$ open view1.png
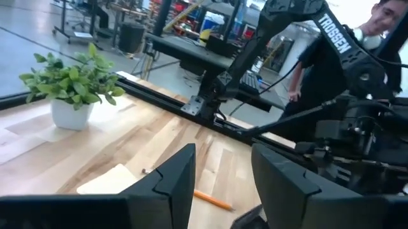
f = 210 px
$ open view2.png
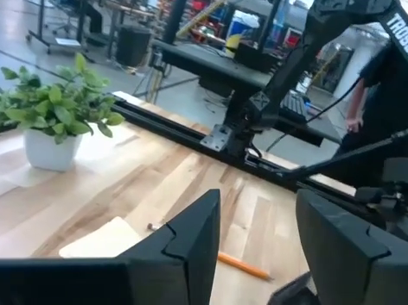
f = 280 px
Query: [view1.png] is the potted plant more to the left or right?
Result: left
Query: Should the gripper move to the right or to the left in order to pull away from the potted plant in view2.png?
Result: right
